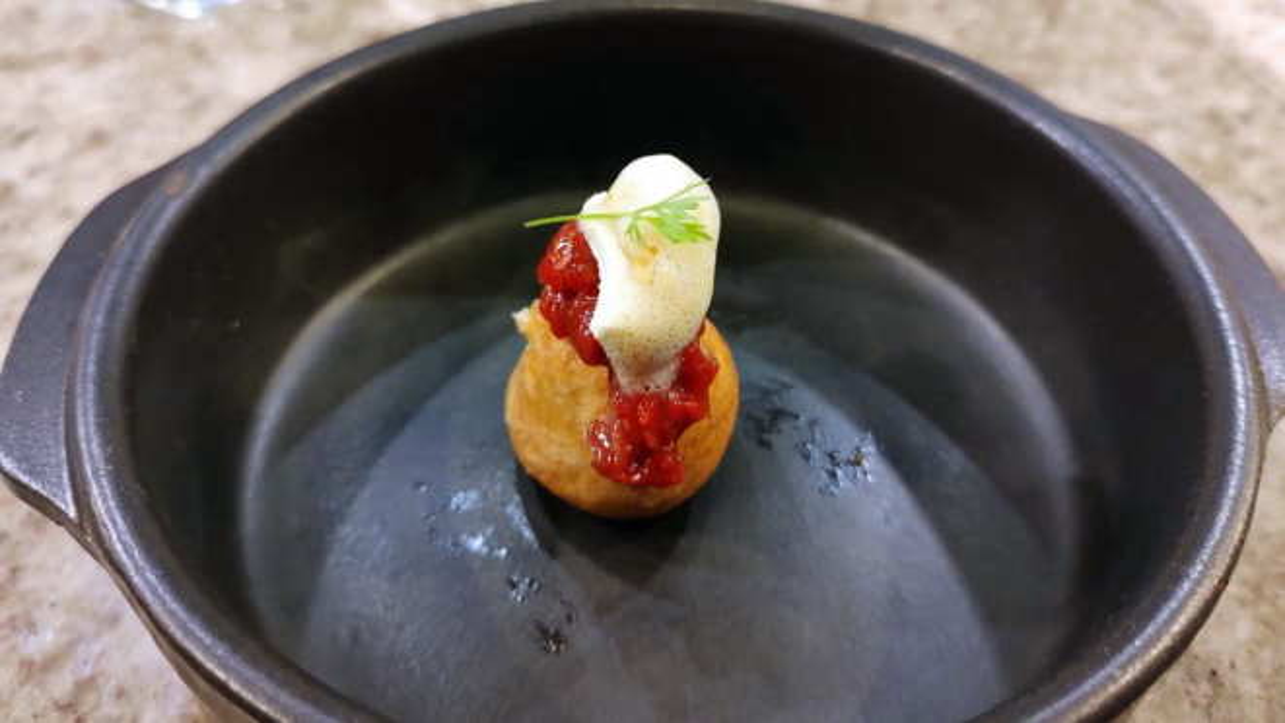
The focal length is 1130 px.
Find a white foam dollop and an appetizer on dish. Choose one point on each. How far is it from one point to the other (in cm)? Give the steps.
White foam dollop: pixel (650, 275), depth ≈ 17.9 cm
Appetizer on dish: pixel (626, 350), depth ≈ 18.1 cm
Gap in the image plane ≈ 1.3 cm
Depth gap = 18.1 − 17.9 = 0.2 cm
Straight-line distance = √(gap in the image plane² + depth gap²) = √(1.3² + 0.2²) = 1.3 cm
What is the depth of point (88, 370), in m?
0.185
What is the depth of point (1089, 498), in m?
0.230
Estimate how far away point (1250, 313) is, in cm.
20.4
